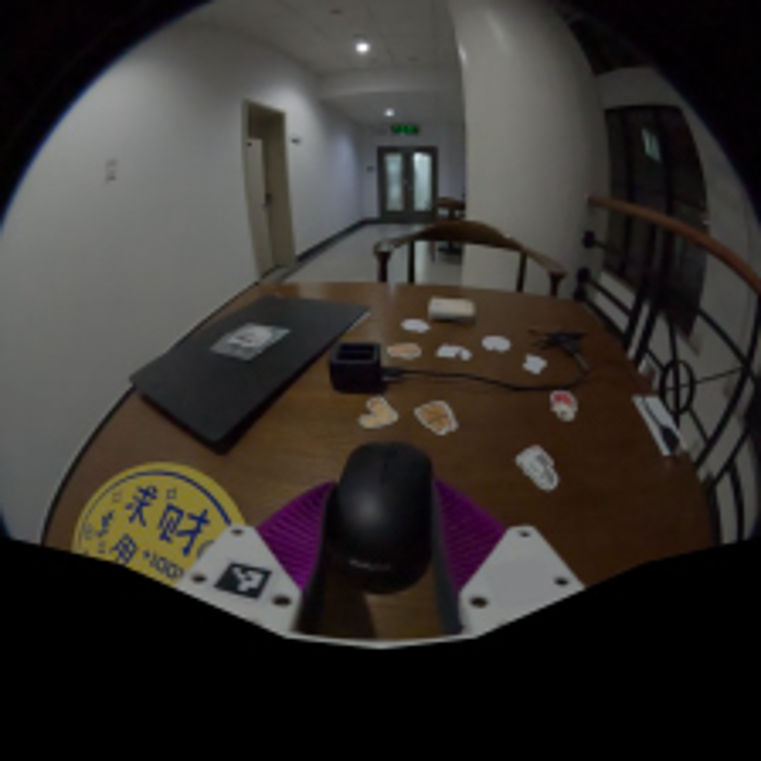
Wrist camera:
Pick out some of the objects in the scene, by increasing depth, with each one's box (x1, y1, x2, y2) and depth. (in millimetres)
- paper sticker: [516, 445, 561, 493], 217 mm
- paper sticker: [414, 401, 459, 435], 265 mm
- paper sticker: [550, 391, 578, 421], 270 mm
- paper sticker: [360, 397, 397, 428], 274 mm
- black battery charger: [330, 343, 384, 394], 286 mm
- black laptop: [129, 296, 367, 452], 297 mm
- paper sticker: [523, 357, 547, 374], 332 mm
- paper sticker: [387, 343, 421, 360], 361 mm
- paper sticker: [482, 336, 513, 353], 373 mm
- wooden chair: [374, 221, 567, 296], 1070 mm

